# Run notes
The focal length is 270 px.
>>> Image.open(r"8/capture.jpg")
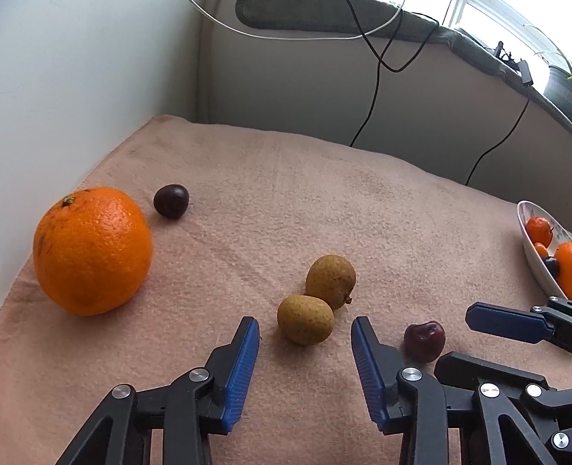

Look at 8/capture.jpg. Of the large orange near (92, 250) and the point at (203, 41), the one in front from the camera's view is the large orange near (92, 250).
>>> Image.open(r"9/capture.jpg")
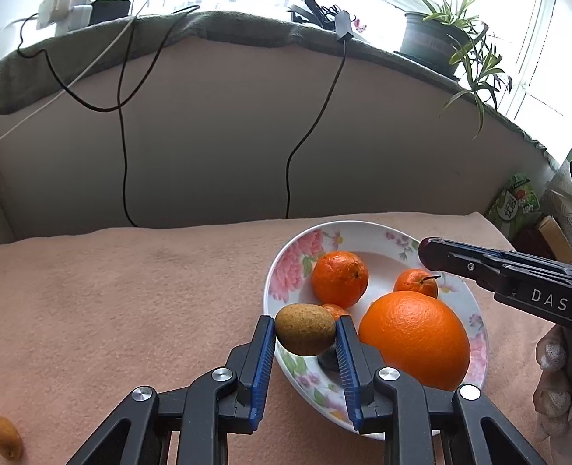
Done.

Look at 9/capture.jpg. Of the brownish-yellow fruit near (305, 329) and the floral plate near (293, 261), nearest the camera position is the brownish-yellow fruit.
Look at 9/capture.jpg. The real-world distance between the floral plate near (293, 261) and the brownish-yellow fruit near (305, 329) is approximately 9 cm.
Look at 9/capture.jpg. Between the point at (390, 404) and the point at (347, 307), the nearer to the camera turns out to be the point at (390, 404).
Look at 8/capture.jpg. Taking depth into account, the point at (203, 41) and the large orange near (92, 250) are 38 cm apart.
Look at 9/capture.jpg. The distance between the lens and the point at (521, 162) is 56 cm.
